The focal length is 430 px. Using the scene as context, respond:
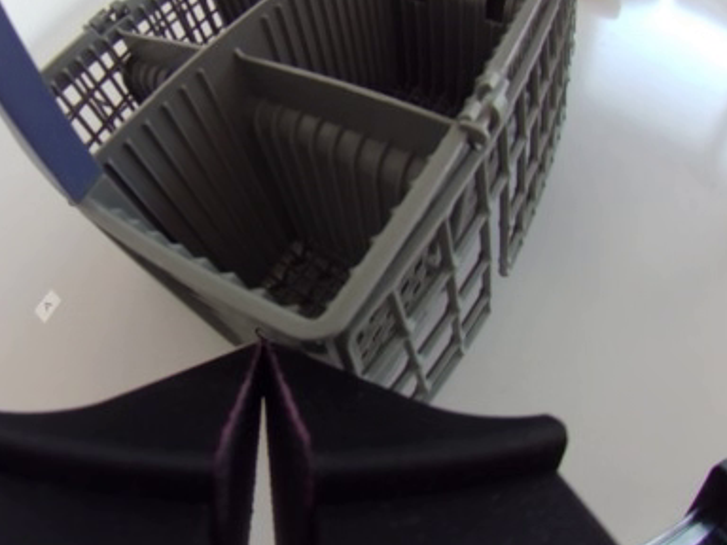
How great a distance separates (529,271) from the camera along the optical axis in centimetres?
19.3

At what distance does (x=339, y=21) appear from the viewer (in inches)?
7.01

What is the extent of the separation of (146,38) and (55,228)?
6.22 inches

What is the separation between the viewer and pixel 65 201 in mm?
238

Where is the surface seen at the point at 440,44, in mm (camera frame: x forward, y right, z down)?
(209, 47, -121)

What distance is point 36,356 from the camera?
0.189 m

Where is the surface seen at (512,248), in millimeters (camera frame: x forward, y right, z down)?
(185, 67, -9)

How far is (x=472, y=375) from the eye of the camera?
0.175 metres

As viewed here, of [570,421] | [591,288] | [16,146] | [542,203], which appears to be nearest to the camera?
[570,421]

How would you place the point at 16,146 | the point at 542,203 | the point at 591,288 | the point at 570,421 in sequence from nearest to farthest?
the point at 570,421, the point at 591,288, the point at 542,203, the point at 16,146

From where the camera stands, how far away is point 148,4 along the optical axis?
164 millimetres

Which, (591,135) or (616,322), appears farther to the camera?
(591,135)

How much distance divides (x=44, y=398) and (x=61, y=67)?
17.3cm

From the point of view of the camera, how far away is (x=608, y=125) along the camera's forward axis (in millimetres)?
228

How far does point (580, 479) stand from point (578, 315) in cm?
7.3

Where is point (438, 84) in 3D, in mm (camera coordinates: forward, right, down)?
(228, 47, -105)

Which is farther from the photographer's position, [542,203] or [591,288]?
[542,203]

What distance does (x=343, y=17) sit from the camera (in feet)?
0.588

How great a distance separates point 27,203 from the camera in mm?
243

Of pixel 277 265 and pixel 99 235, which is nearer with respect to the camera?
pixel 277 265

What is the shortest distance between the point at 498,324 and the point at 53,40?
556 mm

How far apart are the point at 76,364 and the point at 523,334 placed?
22.1 centimetres

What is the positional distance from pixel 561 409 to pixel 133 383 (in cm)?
19.6
